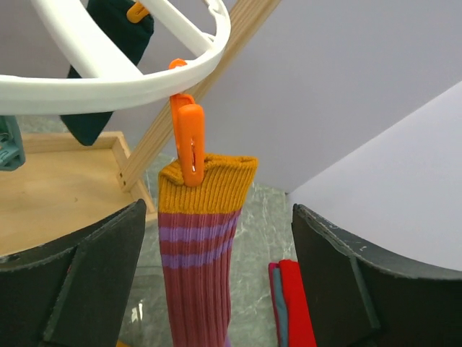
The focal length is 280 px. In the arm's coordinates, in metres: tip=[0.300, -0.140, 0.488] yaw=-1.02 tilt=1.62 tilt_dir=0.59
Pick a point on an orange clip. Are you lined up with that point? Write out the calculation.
Orange clip: at (188, 117)
Where the gripper would land if lowered vertically: (165, 250)
Gap right in the image ≈ -0.033 m, after correcting for the viewing angle (in raw pixels, the point is right of the landing spot)
Gap up in the image ≈ 0.039 m
Image right, in the arm's axes = (cos(yaw), sin(yaw)) = (cos(-1.02), sin(-1.02)) = (0.523, -0.852)
Image up, in the arm's axes = (-sin(yaw), cos(yaw)) = (0.852, 0.523)
Move = gap right × image right + gap up × image up = -0.033 × (0.523, -0.852) + 0.039 × (0.852, 0.523) = (0.016, 0.049) m
Target = tip + move = (0.300, -0.140) + (0.016, 0.049) = (0.316, -0.091) m
Length of the move = √(0.016² + 0.049²) = 0.052 m
Lined up (within 0.02 m)? 0.052 ≥ 0.02, so no
